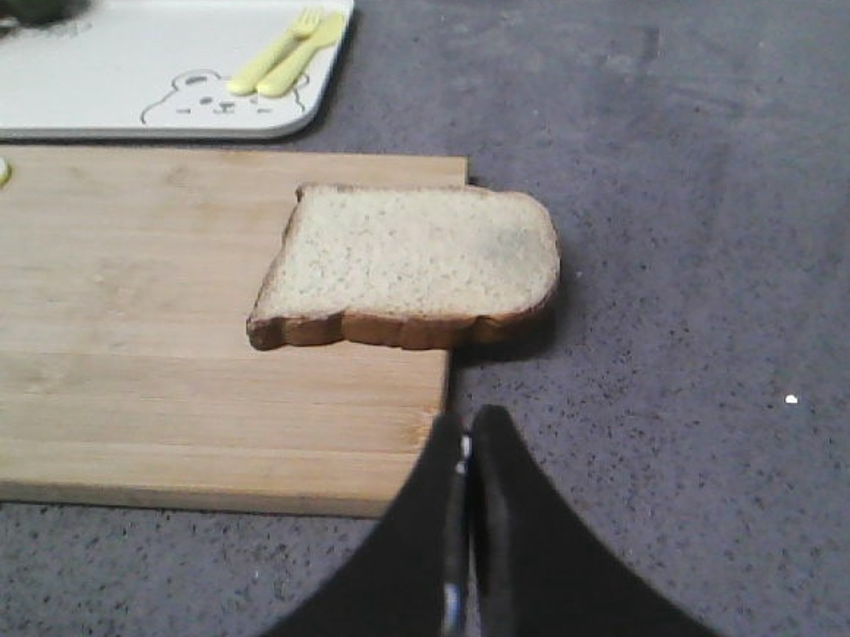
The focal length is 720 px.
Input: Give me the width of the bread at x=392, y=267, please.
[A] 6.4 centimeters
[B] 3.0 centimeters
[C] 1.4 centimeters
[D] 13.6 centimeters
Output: [D] 13.6 centimeters
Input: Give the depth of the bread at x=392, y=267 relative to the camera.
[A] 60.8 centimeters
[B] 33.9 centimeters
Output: [B] 33.9 centimeters
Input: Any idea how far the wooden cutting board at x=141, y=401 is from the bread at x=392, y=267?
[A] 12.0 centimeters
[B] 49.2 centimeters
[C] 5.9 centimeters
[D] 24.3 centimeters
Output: [A] 12.0 centimeters
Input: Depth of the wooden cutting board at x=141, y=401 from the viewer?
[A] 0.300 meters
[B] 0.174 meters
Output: [A] 0.300 meters
